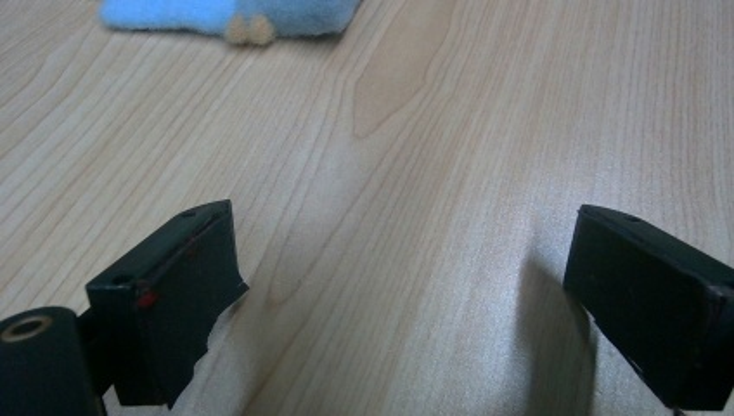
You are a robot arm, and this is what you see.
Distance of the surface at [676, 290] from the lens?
2.4 inches.

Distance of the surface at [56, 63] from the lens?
5.8 inches.

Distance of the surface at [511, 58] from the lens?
5.5 inches.

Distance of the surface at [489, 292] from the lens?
3.9 inches.

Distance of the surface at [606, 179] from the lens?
4.5 inches.

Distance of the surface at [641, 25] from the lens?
5.8 inches.

